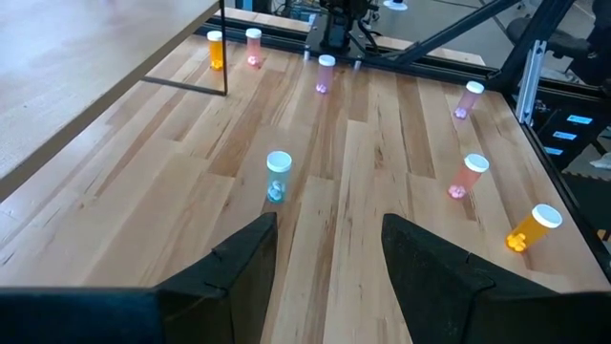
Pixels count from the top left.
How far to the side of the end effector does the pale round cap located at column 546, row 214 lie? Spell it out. right by ten inches
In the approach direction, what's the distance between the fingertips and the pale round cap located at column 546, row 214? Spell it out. eight inches
